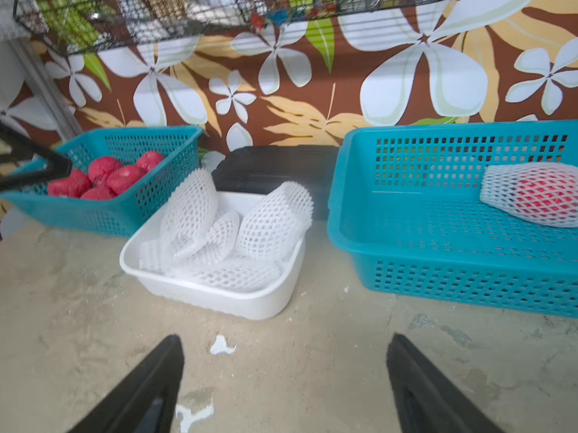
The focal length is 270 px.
### I need to line up with the white plastic tray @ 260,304. How far sideways? Reply in plain English.
2.7 centimeters to the left to line up with the white plastic tray.

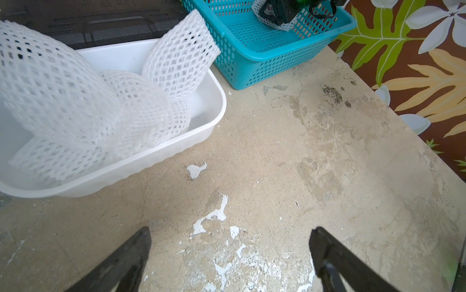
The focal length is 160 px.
### I need to line up with the white tray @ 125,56. How far sideways? Reply in plain English.
15.2 centimeters to the left to line up with the white tray.

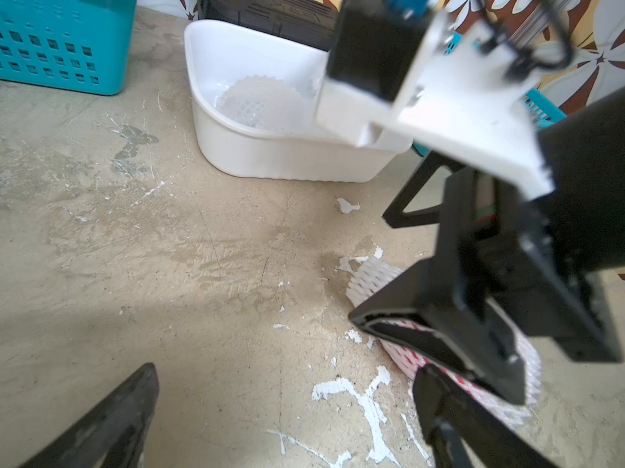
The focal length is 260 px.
### I need to line up with the teal basket @ 59,44. How far sideways? Reply in plain English.
17.6 centimeters to the left to line up with the teal basket @ 59,44.

